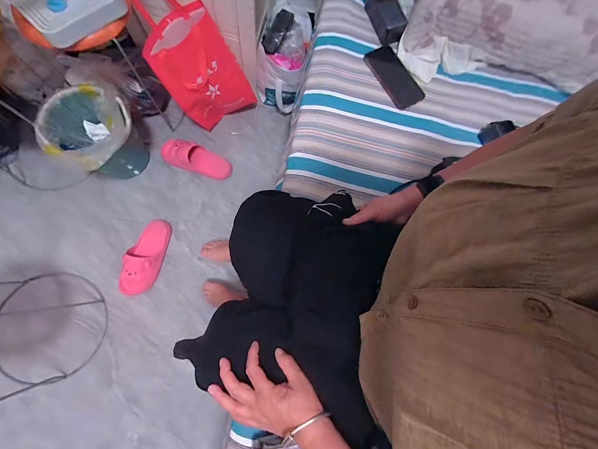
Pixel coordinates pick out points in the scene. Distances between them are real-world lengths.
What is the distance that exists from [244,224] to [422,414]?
1.290 feet

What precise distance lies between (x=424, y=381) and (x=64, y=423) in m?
1.152

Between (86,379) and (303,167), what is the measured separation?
983mm

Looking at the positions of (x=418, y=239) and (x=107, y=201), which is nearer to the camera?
(x=418, y=239)

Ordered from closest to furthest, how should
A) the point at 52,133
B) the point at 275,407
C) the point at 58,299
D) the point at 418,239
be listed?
1. the point at 418,239
2. the point at 275,407
3. the point at 52,133
4. the point at 58,299

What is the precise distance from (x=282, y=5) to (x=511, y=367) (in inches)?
51.31

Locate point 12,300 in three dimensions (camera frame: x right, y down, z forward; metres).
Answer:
(-0.951, 0.253, 0.873)

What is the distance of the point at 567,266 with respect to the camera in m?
0.162

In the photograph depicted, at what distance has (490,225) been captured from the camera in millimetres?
207

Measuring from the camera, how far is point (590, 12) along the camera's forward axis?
64.4 cm

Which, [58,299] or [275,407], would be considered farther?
[58,299]

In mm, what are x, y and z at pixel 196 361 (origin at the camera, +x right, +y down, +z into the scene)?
(-161, 215, 412)

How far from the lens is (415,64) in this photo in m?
0.649

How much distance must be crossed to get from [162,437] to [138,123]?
1.136 meters

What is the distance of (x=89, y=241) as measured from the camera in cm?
96.3

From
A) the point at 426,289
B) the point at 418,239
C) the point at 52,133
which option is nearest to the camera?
the point at 426,289

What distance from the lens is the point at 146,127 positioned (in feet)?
3.571

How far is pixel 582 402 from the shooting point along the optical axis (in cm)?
13.8

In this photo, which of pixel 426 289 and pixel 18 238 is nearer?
pixel 426 289

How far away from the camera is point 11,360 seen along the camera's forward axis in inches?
33.43

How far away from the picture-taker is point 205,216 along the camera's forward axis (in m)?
1.019

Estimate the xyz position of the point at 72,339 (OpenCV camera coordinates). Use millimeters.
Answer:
(-756, 383, 878)

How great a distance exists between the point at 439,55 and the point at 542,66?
28.6 cm
